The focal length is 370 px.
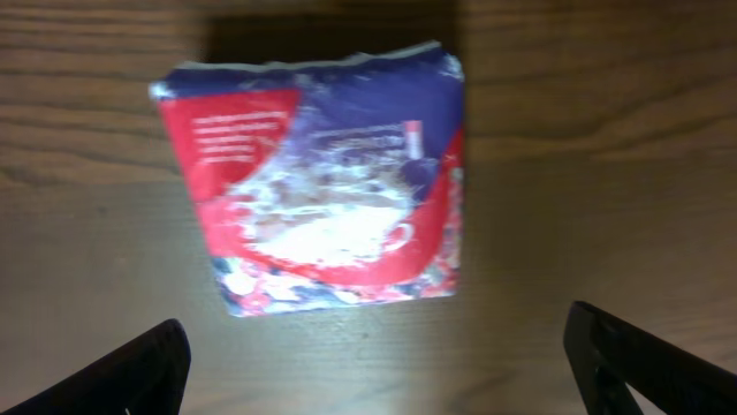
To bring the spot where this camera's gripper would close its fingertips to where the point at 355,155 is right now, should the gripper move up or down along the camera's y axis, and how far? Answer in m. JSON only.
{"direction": "up", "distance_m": 0.057}

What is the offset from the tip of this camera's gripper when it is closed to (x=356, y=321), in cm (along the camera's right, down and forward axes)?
(-0.6, 4.9, 17.9)

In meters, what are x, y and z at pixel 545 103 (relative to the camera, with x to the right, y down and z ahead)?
(0.106, -0.060, 0.218)

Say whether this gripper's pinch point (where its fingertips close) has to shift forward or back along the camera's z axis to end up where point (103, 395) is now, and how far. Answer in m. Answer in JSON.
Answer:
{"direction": "back", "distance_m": 0.027}

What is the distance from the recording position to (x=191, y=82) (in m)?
0.153

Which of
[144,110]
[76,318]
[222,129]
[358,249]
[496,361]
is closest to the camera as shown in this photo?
[222,129]

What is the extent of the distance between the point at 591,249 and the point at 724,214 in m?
0.093

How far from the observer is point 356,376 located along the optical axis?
29.5cm

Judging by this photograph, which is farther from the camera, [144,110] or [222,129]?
[144,110]

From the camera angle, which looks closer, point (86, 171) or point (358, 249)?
point (358, 249)

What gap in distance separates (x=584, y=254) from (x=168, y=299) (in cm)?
29.2

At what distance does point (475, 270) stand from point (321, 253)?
0.423ft

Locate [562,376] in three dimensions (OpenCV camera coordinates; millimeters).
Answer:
(164, 142, 308)

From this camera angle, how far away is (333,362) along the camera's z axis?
0.288 m

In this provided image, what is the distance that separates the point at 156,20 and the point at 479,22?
169mm

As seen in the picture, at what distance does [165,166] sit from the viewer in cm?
22.0

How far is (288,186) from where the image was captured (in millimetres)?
168

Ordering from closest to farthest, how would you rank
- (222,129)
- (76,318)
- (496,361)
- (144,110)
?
(222,129) → (144,110) → (76,318) → (496,361)

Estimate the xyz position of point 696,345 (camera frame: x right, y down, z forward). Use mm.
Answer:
(271, 114, 303)

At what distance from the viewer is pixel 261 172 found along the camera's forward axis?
0.165 metres

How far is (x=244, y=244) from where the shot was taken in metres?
0.179

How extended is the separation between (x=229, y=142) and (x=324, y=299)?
0.092 metres

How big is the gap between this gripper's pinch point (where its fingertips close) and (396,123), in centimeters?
9.6

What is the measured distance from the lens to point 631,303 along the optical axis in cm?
28.2

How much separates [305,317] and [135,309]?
0.389 feet

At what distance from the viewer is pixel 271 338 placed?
0.905 ft

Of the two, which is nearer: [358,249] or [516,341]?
[358,249]
